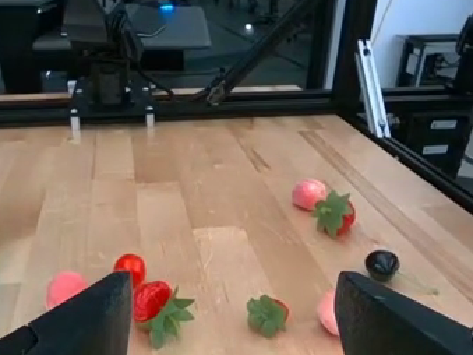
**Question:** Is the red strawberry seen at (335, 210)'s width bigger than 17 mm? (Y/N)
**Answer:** Y

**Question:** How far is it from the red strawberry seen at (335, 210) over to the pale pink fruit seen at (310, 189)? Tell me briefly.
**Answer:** The distance is about 50 mm.

